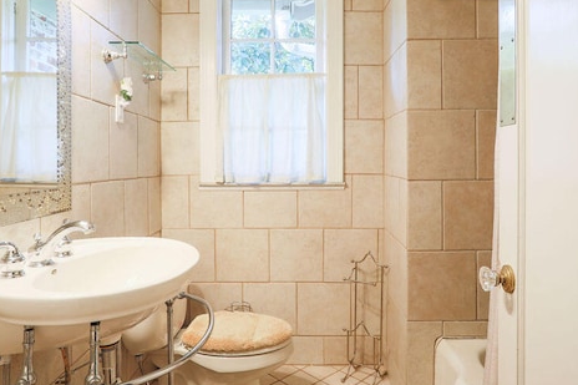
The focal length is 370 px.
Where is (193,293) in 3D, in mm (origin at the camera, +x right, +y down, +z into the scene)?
(-543, 569, 2128)

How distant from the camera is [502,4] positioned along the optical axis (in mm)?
763

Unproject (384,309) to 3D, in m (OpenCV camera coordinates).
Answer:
(0.53, 0.65, 2.10)

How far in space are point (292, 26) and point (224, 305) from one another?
1674mm

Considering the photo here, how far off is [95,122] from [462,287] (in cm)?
166

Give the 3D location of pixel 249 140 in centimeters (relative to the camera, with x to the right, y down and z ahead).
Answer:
(-22, -30, 210)

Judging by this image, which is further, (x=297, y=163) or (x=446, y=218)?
(x=297, y=163)

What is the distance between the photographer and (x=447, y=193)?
163 centimetres

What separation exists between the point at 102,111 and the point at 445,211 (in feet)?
4.84

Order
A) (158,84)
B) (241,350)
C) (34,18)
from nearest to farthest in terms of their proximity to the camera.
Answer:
(34,18)
(241,350)
(158,84)

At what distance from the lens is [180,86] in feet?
6.87

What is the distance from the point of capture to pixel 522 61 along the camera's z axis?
27.0 inches

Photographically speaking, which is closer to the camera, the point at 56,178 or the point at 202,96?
the point at 56,178

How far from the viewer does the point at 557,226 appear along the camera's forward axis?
0.60m

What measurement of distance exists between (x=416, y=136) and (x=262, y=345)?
3.61ft

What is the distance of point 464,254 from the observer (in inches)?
64.8

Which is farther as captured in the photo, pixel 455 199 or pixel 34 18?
pixel 455 199

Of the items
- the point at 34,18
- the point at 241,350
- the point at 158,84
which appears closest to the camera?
the point at 34,18

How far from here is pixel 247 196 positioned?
6.96 ft

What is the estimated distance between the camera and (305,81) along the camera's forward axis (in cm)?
207

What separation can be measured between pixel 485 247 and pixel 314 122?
1.05 m

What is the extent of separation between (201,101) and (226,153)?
333mm

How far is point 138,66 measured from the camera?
1739mm
